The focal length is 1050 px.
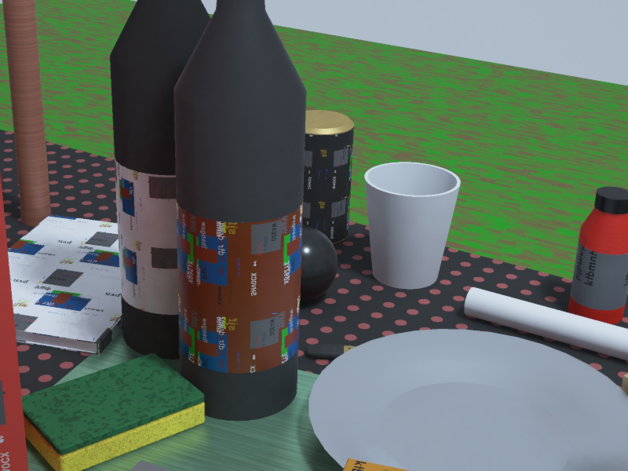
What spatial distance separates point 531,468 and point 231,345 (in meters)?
0.220

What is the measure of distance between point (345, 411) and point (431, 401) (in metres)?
0.072

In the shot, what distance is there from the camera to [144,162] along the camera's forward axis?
76.2 cm

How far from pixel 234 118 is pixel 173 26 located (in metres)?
0.115

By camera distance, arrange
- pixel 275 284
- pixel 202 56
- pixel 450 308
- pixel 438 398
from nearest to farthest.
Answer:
pixel 202 56 → pixel 275 284 → pixel 438 398 → pixel 450 308

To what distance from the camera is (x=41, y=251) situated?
3.189 ft

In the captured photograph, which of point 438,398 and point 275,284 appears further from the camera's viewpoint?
point 438,398

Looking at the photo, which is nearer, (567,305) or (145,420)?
(145,420)

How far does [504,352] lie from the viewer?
32.32 inches

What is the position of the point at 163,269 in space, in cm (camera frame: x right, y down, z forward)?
(-11.4, 2.6, 79.4)

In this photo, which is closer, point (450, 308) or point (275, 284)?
point (275, 284)

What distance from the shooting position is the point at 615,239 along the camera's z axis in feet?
2.852

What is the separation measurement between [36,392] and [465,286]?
40.8 cm

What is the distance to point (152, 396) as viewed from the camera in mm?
734

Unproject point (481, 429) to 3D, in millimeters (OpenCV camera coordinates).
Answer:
(119, 138, 746)

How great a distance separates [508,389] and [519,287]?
0.186 metres

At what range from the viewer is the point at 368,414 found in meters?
0.753

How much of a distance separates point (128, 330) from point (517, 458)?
320mm

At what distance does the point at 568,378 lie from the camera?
0.790 m

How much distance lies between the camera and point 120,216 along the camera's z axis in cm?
80.0

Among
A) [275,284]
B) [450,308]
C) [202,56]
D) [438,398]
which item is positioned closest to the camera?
[202,56]

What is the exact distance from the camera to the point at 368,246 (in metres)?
1.035

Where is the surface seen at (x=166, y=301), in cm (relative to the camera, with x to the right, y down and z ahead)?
(-11.4, 5.1, 80.6)
